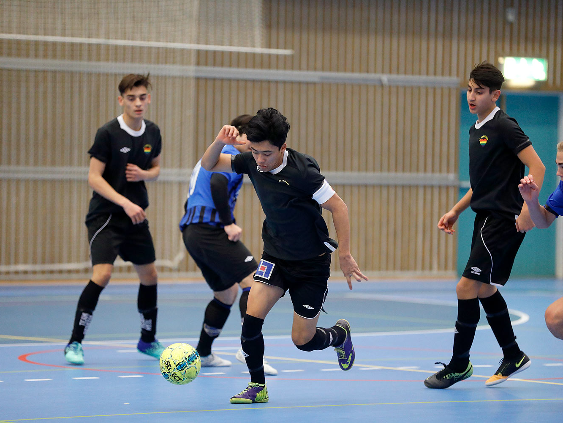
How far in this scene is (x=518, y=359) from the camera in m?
9.17

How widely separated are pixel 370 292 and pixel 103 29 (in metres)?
5.51

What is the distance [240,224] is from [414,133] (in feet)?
12.3

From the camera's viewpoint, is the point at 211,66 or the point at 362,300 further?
the point at 211,66

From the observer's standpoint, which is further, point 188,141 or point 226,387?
point 188,141

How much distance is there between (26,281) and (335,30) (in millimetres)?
7089

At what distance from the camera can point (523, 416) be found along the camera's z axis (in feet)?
24.9

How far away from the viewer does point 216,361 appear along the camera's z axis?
10539mm

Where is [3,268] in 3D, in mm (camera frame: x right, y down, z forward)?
(-4230, 863, 22731)

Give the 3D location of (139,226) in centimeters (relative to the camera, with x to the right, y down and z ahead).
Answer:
(-104, 11, 1094)

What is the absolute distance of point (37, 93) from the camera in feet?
75.5

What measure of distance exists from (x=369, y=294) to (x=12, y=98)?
248 inches

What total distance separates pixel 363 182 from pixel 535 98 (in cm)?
399

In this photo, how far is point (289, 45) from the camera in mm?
25656

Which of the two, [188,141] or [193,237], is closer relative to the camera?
[193,237]

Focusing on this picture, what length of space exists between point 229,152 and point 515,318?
261 inches

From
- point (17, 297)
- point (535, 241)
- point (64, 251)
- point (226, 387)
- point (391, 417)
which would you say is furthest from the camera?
point (535, 241)

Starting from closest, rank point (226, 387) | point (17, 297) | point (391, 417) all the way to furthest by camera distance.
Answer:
1. point (391, 417)
2. point (226, 387)
3. point (17, 297)

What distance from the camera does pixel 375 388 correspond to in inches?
357

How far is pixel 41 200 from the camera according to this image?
76.2 ft

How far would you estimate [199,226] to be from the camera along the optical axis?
10445 millimetres

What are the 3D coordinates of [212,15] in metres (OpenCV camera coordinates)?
(-1.04, -2.94, 22.50)

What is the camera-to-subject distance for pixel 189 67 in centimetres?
2326
